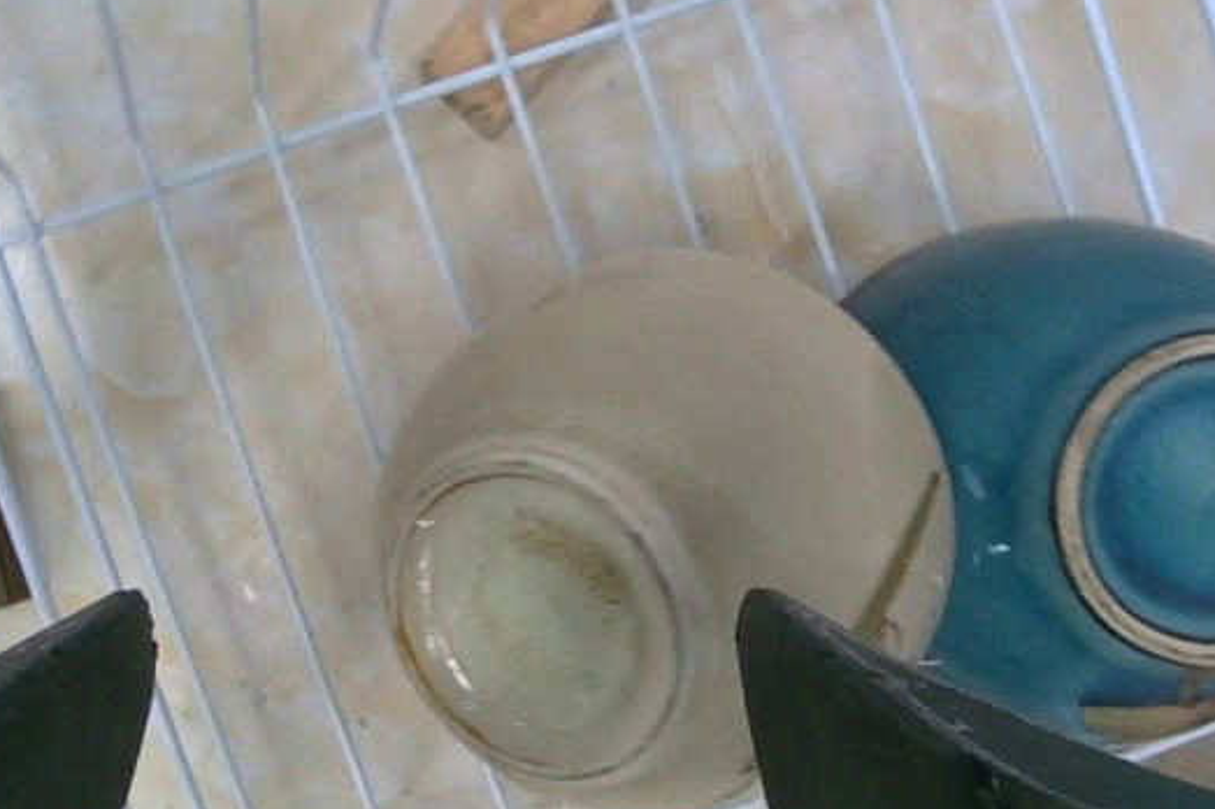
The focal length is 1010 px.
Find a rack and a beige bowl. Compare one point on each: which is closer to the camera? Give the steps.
Rack: pixel (502, 63), depth ~ 25.1 cm
Beige bowl: pixel (649, 521), depth ~ 15.6 cm
Comparison: 15.6 < 25.1
Closer: beige bowl
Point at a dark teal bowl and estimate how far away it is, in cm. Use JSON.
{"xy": [1137, 466], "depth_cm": 17.8}
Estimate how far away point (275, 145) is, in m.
0.240
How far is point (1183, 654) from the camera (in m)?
0.178
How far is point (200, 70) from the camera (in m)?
0.264
